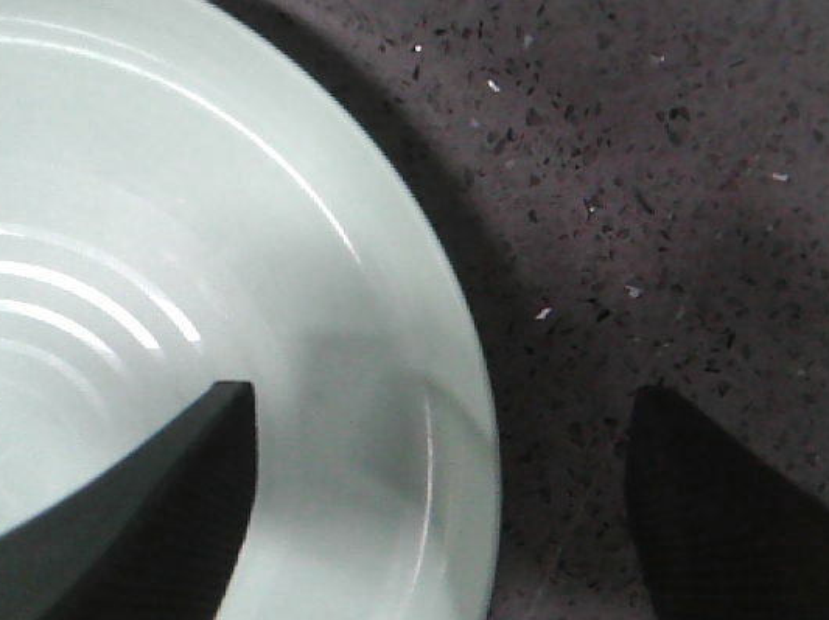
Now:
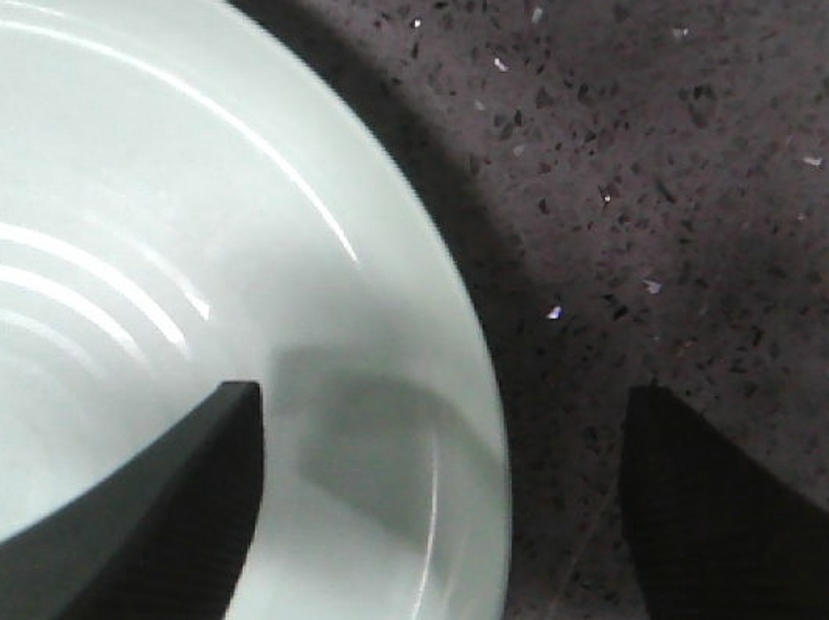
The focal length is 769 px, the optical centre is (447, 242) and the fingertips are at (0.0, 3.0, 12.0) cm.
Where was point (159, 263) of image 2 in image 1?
[176, 263]
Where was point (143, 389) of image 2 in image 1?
[159, 380]
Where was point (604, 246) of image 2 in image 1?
[588, 253]
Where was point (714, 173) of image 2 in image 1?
[689, 187]
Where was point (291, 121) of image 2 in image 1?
[302, 134]
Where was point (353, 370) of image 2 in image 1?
[356, 364]
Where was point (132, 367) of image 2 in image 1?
[149, 360]
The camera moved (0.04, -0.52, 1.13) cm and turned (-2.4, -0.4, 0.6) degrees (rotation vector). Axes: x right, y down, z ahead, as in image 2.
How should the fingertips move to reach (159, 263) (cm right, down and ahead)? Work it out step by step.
Match in image 1: (176, 263)
Lens distortion: small
Without the rotation = (176, 263) rotated by (2.4, 0.4, -0.6) degrees = (182, 234)
Disparity in y = 234 - 263 = -29 px
Pixels from centre = 234 - 242 = -8 px
Depth = (focal length × move down - pixels from centre × move ahead) / disparity = (769 × (-0.52) - (-8) × 1.13) / (-29) = (-399.88 - (-9.04)) / (-29) = -390.84 / (-29) = 13.5 cm
Right of the camera = (x - centre x) × depth / focal length = (159 - 447) × 13.5 / 769 = -5.1 cm
Down from the camera = (y - centre y) × depth / focal length = (263 - 242) × 13.5 / 769 = 0.4 cm
From the fingertips = (right, down, depth) - fingertips = (-5.1, 0.4, 13.5) - (0.0, 3.0, 12.0) = (-5.1, -2.6, 1.5) cm
Between the fingers? no
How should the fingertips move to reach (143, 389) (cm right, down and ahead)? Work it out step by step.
Match in image 1: (159, 380)
Lens distortion: small
Without the rotation = (159, 380) rotated by (2.4, 0.4, -0.6) degrees = (168, 350)
Disparity in y = 350 - 389 = -39 px
Pixels from centre = 350 - 242 = 108 px
Depth = (focal length × move down - pixels from centre × move ahead) / disparity = (769 × (-0.52) - 108 × 1.13) / (-39) = (-399.88 - 122.04) / (-39) = -521.92 / (-39) = 13.4 cm
Right of the camera = (x - centre x) × depth / focal length = (143 - 447) × 13.4 / 769 = -5.3 cm
Down from the camera = (y - centre y) × depth / focal length = (389 - 242) × 13.4 / 769 = 2.6 cm
From the fingertips = (right, down, depth) - fingertips = (-5.3, 2.6, 13.4) - (0.0, 3.0, 12.0) = (-5.3, -0.4, 1.4) cm
Between the fingers? no
